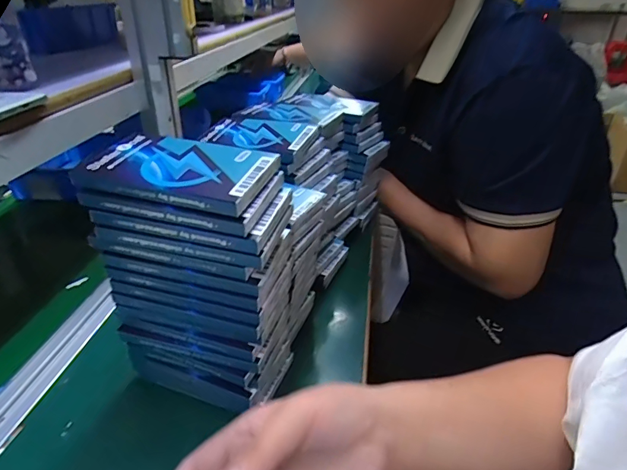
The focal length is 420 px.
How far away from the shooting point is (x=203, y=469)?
0.245m

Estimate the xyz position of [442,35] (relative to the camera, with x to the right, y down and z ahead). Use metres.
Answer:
(0.188, -0.291, 0.618)

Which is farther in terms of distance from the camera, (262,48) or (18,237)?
(262,48)

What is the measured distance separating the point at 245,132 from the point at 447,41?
13.69 inches

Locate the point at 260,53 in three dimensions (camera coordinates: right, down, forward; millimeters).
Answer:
(-170, -584, 1359)

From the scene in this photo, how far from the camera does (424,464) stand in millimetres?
268

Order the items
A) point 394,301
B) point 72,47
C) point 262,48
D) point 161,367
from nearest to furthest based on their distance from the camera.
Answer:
point 161,367 < point 72,47 < point 394,301 < point 262,48

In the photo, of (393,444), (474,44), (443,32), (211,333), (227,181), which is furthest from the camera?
(443,32)

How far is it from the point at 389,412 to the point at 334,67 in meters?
0.788

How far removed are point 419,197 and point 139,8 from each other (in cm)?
45.9

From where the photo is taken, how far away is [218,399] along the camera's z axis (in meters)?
0.382

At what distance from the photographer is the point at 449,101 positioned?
55.5 centimetres

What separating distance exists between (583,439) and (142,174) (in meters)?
0.299

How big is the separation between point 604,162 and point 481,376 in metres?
0.403

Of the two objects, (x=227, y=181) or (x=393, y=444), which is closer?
(x=393, y=444)

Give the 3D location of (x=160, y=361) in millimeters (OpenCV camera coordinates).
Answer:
(-139, 115, 384)

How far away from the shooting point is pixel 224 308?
1.076ft

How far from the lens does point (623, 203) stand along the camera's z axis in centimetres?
215.1

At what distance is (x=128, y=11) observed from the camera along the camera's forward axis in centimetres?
52.3

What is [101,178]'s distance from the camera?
302 mm

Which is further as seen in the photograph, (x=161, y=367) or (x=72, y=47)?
(x=72, y=47)

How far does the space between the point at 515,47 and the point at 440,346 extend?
0.458 meters

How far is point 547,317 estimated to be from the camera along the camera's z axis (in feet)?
1.963
